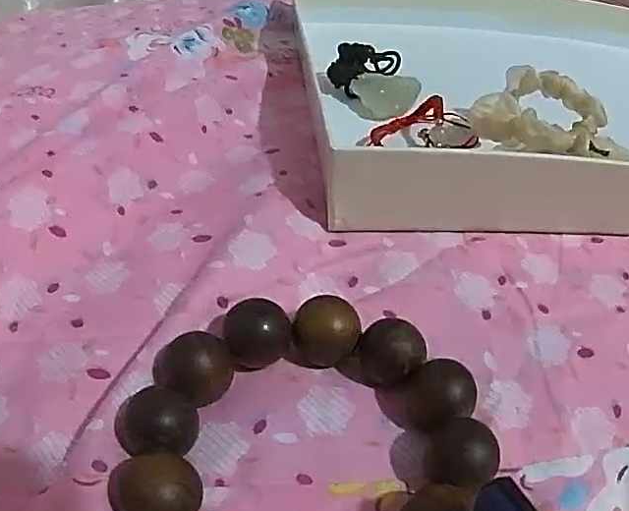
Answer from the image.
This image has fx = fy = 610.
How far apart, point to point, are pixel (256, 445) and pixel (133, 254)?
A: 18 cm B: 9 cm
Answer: B
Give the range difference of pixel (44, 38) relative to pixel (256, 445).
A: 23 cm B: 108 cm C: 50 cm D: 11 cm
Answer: A
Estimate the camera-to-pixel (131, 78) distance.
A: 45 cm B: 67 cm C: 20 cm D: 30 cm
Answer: D
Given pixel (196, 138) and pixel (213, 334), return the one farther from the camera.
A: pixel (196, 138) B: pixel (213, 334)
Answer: A
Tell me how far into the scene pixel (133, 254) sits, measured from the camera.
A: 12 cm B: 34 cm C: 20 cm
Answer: C
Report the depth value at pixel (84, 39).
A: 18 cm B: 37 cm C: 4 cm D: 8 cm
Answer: B
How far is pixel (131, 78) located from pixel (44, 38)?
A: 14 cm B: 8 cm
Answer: A
